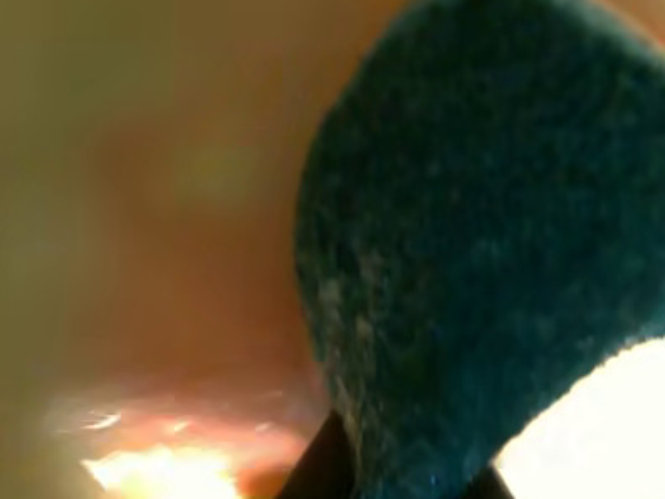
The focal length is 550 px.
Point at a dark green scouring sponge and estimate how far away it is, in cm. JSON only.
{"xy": [541, 214], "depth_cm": 7.5}
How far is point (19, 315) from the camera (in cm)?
7.0
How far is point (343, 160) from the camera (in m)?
0.077
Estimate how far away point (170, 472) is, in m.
0.088
